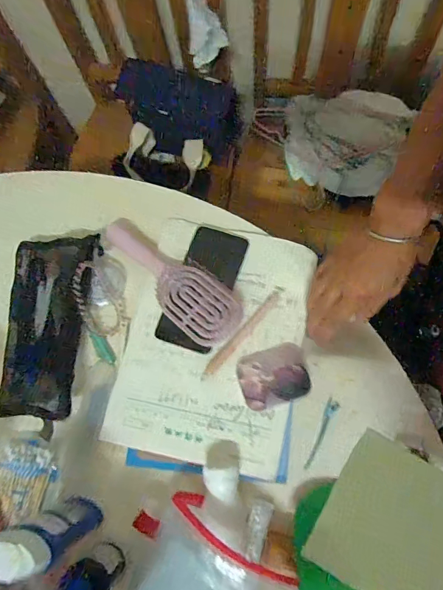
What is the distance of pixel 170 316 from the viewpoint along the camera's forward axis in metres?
0.459

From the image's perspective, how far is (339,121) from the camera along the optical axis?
82.5 centimetres

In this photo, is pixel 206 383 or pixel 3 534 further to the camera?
pixel 206 383

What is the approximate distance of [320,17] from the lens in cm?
76.1

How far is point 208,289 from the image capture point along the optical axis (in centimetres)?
47.0

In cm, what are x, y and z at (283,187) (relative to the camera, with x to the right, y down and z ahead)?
(14.7, -25.2, 90.5)

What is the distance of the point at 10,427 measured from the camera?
0.456 metres

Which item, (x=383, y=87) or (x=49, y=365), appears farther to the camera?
(x=383, y=87)

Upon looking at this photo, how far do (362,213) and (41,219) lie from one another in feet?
2.063

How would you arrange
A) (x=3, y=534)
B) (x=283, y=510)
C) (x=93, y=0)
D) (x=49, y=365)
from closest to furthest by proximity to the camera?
(x=3, y=534), (x=283, y=510), (x=49, y=365), (x=93, y=0)

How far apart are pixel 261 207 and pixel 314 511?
0.676 metres

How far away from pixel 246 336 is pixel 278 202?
0.531m

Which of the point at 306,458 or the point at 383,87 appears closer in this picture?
the point at 306,458

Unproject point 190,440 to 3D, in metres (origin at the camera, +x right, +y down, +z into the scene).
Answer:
(-0.036, 0.169, 0.435)

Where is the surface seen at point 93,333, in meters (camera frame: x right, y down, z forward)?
(-0.158, 0.049, 0.485)

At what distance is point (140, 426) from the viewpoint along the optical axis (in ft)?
1.441

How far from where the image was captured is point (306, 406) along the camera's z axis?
17.65 inches

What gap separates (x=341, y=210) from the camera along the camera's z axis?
86.2 cm

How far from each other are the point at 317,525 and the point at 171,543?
209mm

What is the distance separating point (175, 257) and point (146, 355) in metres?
0.134

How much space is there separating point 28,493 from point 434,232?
515 mm

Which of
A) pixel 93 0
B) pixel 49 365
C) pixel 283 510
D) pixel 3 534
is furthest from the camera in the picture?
pixel 93 0

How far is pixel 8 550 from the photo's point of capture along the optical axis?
30.9 cm
